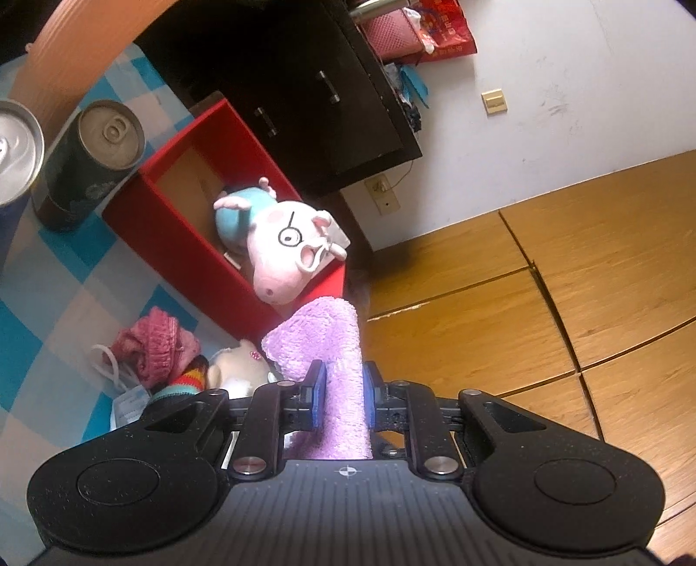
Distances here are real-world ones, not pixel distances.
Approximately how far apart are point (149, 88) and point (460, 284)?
3.228 ft

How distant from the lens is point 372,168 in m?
0.806

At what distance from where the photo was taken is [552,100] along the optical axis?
35.54 inches

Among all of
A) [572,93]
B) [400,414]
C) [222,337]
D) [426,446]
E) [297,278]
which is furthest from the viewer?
[572,93]

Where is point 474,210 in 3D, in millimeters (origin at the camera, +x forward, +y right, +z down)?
(1254, 534, -352)

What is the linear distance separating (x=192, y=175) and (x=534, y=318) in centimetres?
84.9

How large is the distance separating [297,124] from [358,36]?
0.915 feet

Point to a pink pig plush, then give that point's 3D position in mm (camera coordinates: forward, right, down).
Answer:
[285, 244], at (265, -51, -42)

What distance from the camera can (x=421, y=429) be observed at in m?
0.073

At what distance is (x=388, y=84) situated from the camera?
664 mm

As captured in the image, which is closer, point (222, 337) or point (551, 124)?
point (222, 337)

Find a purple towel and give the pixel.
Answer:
[324, 344]

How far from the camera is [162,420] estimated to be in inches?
2.88

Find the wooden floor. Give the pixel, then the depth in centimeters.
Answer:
(566, 283), 78.1 centimeters

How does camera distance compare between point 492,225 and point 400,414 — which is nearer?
point 400,414

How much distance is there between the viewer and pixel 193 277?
0.836 ft

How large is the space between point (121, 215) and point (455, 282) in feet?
3.265

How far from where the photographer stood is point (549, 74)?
0.835 metres

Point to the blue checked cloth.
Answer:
[39,278]

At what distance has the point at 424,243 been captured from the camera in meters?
1.299

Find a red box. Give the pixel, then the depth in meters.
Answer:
[174, 226], 0.214 meters

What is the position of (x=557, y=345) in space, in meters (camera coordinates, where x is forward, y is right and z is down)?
(0.685, 0.529, 0.128)
